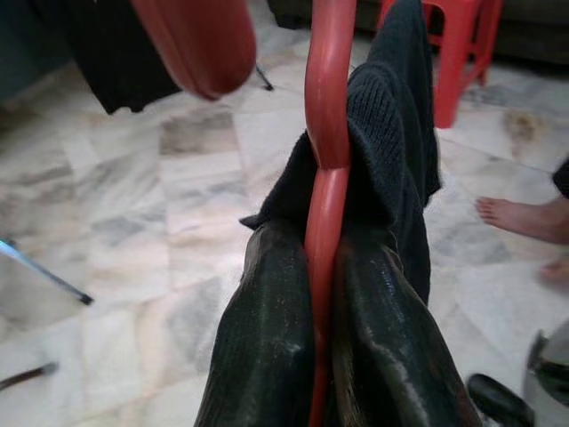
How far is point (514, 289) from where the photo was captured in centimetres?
88.2

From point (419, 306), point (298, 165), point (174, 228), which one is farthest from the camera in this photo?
point (174, 228)

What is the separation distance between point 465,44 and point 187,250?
104.5 cm

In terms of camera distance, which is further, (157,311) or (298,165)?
(157,311)

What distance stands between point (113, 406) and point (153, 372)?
112mm

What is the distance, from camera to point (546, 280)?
886 mm

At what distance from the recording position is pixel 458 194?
1070 mm

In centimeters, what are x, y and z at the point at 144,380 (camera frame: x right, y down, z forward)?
(-35.1, 41.1, 85.9)

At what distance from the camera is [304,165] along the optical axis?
0.088 m

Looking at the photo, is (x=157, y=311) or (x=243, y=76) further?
(x=157, y=311)

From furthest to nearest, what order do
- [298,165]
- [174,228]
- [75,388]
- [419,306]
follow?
1. [174,228]
2. [75,388]
3. [298,165]
4. [419,306]

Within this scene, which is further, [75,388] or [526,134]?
[526,134]

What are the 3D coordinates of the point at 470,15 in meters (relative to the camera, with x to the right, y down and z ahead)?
(0.520, -0.559, 1.019)

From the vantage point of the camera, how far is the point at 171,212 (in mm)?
1171

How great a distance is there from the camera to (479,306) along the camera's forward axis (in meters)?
0.866

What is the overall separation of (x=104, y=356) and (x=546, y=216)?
1.186m

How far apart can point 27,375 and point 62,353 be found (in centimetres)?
8.8

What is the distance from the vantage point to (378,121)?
3.72 inches

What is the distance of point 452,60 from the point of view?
110.4 cm

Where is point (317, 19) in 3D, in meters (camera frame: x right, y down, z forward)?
(0.005, -0.037, 0.068)

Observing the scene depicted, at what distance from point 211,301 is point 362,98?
0.933 m

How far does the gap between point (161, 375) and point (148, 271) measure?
0.998ft

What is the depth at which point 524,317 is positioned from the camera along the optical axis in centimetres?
84.0
